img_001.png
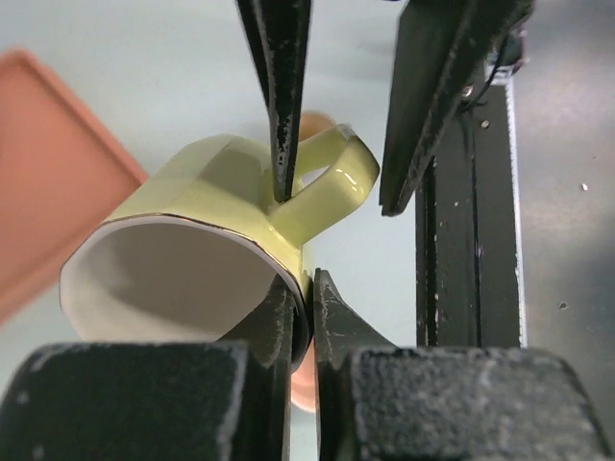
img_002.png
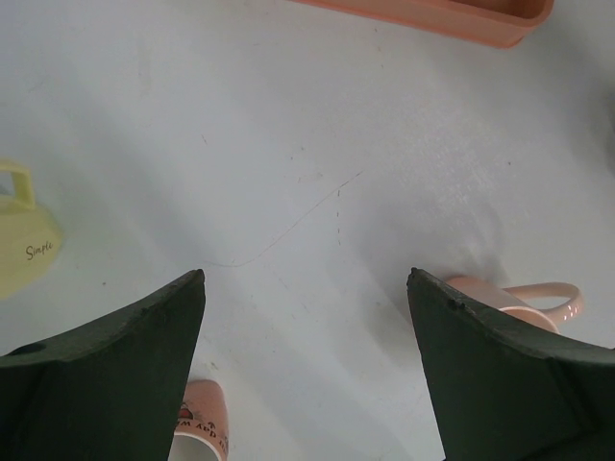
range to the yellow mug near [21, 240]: 10.5 inches.
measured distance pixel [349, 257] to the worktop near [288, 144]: 4.7 inches.
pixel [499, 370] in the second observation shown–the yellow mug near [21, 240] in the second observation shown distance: 12.3 inches.
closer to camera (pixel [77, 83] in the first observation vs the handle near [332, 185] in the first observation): The handle near [332, 185] in the first observation.
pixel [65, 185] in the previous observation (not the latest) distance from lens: 16.7 inches.
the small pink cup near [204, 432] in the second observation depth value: 11.3 inches.
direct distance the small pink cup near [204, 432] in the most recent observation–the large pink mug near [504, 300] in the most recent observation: 10.1 inches.
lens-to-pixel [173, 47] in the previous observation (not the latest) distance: 19.2 inches.
